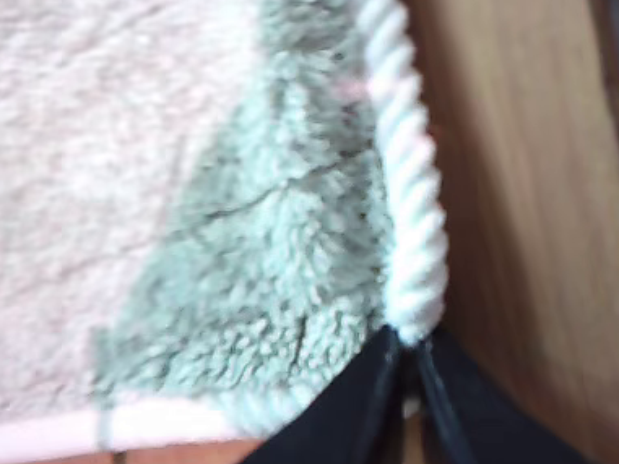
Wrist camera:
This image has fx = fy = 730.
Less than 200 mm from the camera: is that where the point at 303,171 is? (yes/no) yes
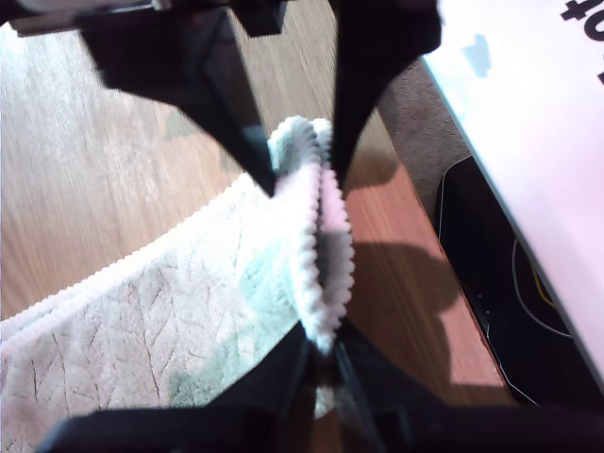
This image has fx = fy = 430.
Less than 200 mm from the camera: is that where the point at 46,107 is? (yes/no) no
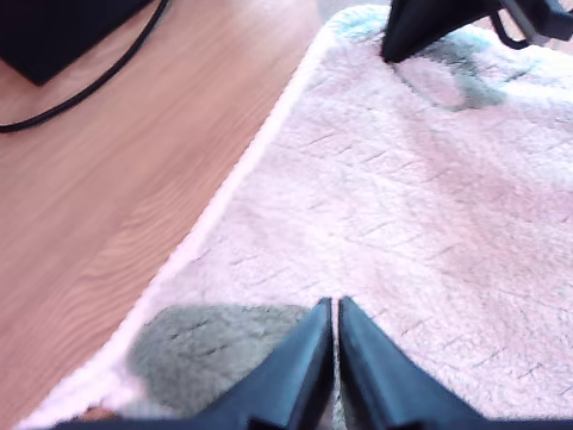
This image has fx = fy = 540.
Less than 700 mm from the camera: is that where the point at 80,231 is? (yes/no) yes
